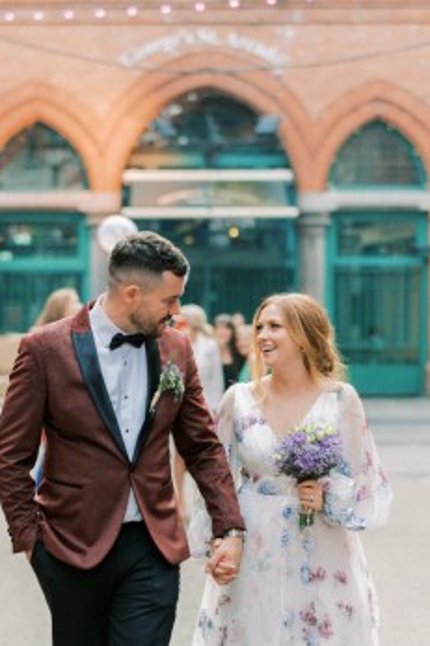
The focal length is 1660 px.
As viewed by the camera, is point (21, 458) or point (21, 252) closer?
point (21, 458)

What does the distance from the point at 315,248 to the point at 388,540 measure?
58.3 feet

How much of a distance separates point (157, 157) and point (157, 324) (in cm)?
2531

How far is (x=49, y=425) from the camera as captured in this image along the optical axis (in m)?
5.07

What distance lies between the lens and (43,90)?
29.9 meters

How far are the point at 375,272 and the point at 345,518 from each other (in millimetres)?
24632

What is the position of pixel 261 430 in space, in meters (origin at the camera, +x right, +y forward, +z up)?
(0.16, 5.62, -0.37)

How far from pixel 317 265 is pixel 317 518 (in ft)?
79.4

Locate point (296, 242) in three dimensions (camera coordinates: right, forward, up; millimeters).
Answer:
(1469, 29899, 1435)

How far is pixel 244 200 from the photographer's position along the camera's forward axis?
1170 inches

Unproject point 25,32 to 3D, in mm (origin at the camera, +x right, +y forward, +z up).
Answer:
(-3406, 29973, 5205)

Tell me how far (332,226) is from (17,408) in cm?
2510

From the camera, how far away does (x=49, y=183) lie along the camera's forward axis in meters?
30.2

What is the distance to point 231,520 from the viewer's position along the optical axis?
5.22 meters

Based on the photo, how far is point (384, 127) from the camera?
98.8 ft

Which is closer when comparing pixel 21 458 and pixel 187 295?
pixel 21 458

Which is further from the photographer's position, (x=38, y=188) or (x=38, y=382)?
(x=38, y=188)

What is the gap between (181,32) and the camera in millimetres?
29959

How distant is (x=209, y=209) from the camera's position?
29611 mm

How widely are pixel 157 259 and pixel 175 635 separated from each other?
423 centimetres

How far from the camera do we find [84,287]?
30131mm
